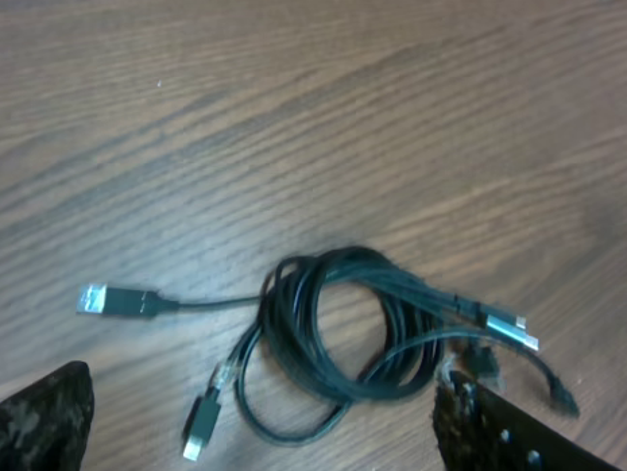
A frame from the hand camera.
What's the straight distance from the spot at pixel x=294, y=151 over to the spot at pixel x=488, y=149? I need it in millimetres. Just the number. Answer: 154
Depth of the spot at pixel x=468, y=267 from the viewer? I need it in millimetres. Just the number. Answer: 299
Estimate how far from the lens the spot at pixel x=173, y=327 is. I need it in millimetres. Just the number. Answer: 222
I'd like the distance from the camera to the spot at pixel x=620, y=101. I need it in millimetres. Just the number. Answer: 410
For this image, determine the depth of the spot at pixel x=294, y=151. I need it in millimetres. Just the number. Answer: 279
